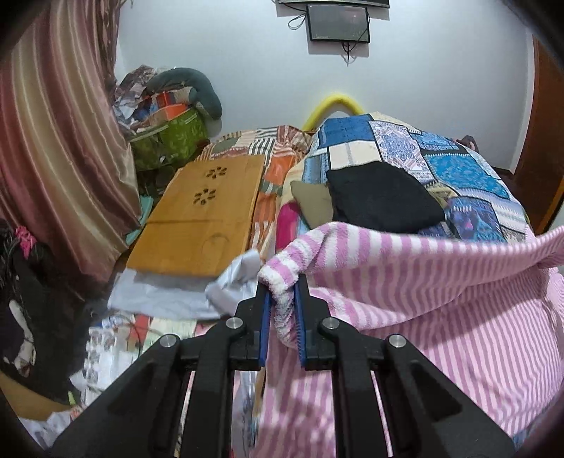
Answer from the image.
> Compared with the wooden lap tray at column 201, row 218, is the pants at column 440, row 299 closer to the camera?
yep
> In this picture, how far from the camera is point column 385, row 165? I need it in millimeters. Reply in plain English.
Point column 385, row 165 sits 495 mm from the camera.
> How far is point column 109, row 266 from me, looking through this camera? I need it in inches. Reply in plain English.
In camera coordinates, point column 109, row 266 has a depth of 40.2 in.
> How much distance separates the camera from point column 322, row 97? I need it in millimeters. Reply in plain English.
The estimated depth of point column 322, row 97 from the camera is 1346 mm.
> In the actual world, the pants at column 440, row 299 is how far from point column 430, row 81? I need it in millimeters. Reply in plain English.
The pants at column 440, row 299 and point column 430, row 81 sit about 1808 mm from each other.
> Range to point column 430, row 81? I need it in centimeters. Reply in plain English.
The distance from the camera to point column 430, row 81 is 107.1 cm.
